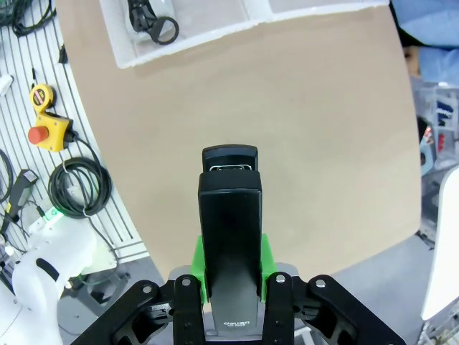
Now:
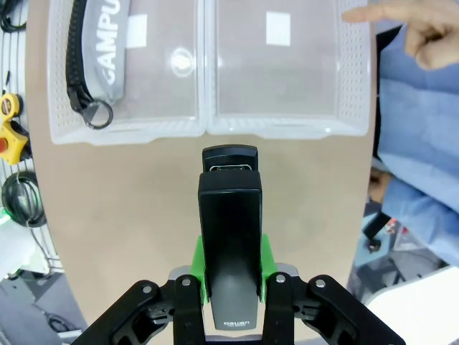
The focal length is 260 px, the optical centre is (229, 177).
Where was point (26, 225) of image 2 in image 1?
[83, 214]
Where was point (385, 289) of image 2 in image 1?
[451, 170]
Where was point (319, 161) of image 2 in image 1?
[359, 44]
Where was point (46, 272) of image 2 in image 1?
[114, 266]
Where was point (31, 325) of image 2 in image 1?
out of view
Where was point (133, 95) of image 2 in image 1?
[184, 23]
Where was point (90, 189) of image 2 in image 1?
[158, 125]
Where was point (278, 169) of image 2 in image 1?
[330, 57]
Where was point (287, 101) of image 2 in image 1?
[317, 0]
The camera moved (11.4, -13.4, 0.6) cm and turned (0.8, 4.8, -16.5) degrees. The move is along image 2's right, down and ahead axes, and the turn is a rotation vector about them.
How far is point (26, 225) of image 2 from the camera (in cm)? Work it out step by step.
Same point in image 1: (83, 214)
Lens distortion: too large to triangulate
Estimated depth ≈ 51.7 cm
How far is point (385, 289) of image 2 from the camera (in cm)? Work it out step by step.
Same point in image 1: (451, 170)
Lens distortion: too large to triangulate
Estimated depth ≈ 52.8 cm
